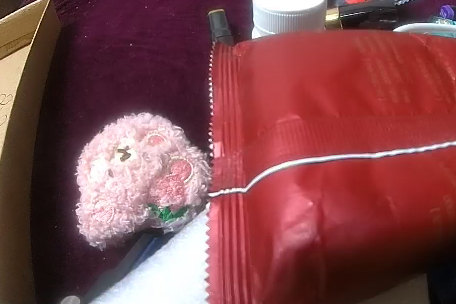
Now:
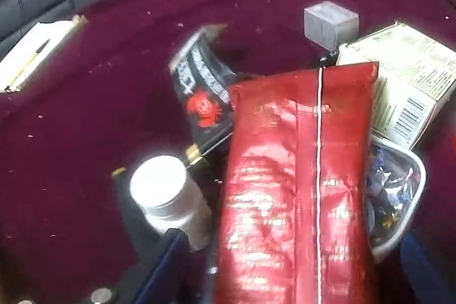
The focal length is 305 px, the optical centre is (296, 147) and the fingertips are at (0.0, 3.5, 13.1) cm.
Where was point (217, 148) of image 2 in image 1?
[359, 16]
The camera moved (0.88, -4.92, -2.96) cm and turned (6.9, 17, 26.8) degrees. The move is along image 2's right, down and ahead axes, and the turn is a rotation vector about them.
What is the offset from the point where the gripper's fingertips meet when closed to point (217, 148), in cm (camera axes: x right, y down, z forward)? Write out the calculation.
Same point in image 1: (359, 16)
Lens distortion: too large to triangulate
Depth by eye ≈ 18.9 cm
Right of the camera = (x - centre x) × depth / focal length = (217 - 296) × 18.9 / 305 = -4.9 cm
Down from the camera = (y - centre y) × depth / focal length = (148 - 147) × 18.9 / 305 = 0.1 cm
Offset = (right, down, depth) - fingertips = (-4.9, 0.1, 18.9) - (0.0, 3.5, 13.1) = (-4.9, -3.4, 5.8) cm
Would the fingertips close on that exact spot? no
